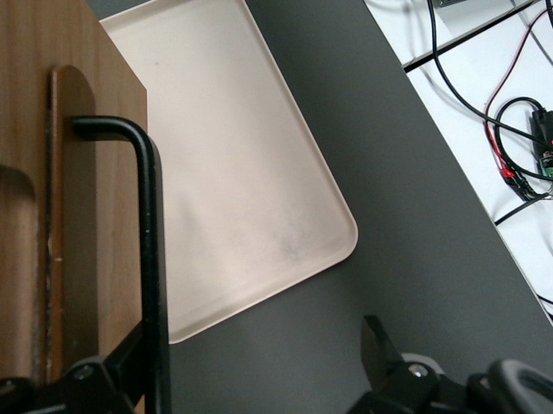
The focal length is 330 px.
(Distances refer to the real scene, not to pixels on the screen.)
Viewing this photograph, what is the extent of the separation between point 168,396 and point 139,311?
0.267 ft

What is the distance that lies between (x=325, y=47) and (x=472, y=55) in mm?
208

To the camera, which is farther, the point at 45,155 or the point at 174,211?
the point at 174,211

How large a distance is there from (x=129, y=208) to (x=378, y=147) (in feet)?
1.058

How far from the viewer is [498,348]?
1.333 feet

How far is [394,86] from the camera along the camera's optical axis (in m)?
0.432

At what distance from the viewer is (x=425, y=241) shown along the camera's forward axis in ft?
1.359

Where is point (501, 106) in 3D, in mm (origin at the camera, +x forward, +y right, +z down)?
(450, 302, -138)

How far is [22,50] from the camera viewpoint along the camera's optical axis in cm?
11.4

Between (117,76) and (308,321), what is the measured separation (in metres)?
0.321

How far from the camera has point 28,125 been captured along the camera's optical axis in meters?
0.115

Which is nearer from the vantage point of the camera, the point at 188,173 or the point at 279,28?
the point at 188,173

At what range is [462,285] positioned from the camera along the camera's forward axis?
0.411 m

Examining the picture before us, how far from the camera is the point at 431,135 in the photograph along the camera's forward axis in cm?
42.9

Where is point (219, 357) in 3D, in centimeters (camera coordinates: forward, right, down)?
(38.5, -7.1, 17.5)

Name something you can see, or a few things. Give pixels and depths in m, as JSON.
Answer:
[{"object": "handle bar", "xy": [152, 258], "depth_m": 0.125}]

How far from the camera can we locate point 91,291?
0.140 metres

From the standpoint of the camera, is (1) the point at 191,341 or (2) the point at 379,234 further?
(2) the point at 379,234
